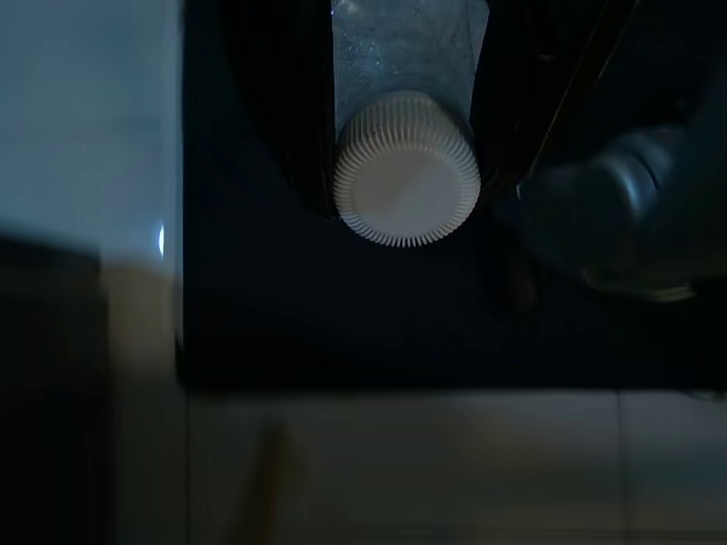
How far is it from the surface at (184,403) over to the white ribbed cap @ (407,168)? I need it in millimeters. Number only.
Answer: 580
Tell me which of the white ribbed cap @ (407,168) and the surface at (184,403) sits nearer to the lens.
Answer: white ribbed cap @ (407,168)
Compute the depth of the surface at (102,303) in camera coordinates. I need it in millimeters. Number only.
Answer: 573
Depth reading at the surface at (614,435)? I need it in millimeters. Number only.
Answer: 612
Find the real distance, not the image one, between the surface at (187,201) and the surface at (102,303). I need it in millimeters. Number only.
Answer: 160
Estimate the camera's range to the surface at (187,201). I need it in millimeters. Number only.
Answer: 593
Camera distance of the surface at (364,130)? I need it in millimeters. Number only.
Answer: 81
Checking: how far is the surface at (159,122) from my camera right now? I need it in millimeters. Number only.
Answer: 597
